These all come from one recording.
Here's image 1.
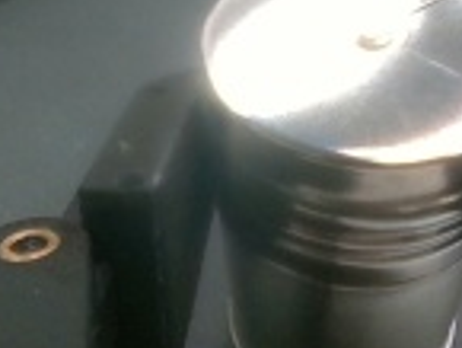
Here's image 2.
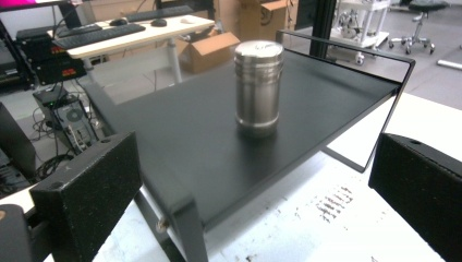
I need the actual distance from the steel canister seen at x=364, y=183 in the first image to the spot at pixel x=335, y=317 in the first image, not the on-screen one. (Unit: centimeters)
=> around 2.4 cm
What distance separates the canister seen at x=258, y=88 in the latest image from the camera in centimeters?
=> around 19.3 cm
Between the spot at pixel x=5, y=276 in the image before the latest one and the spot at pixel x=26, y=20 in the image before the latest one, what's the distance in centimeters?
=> around 15.2 cm
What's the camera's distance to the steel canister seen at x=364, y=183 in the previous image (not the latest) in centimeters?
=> around 6.2 cm
